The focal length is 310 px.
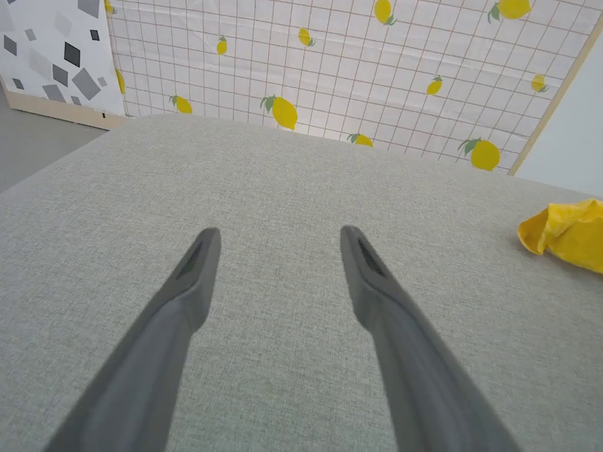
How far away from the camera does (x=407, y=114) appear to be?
85.8 centimetres

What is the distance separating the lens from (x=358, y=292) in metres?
0.087

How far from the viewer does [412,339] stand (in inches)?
2.69

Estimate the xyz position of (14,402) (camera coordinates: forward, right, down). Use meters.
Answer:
(0.135, -0.143, 0.089)

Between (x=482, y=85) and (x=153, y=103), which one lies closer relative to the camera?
(x=482, y=85)

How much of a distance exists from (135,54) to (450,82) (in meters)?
0.895

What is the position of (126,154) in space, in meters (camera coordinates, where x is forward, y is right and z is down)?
(0.317, -0.194, -0.079)

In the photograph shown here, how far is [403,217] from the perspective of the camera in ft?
0.945

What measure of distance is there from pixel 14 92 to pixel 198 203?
1.337 m

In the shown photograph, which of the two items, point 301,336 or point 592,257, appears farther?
point 592,257

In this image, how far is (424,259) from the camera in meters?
0.249

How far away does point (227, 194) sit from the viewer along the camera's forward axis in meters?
0.276

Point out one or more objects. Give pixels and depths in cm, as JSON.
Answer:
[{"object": "lemon-print grid panel", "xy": [358, 62], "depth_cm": 79.6}]

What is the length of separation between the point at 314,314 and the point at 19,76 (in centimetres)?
141.1

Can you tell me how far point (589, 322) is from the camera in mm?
228

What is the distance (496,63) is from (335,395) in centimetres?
88.1

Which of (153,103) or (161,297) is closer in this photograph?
(161,297)

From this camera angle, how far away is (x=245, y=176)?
30.4 centimetres
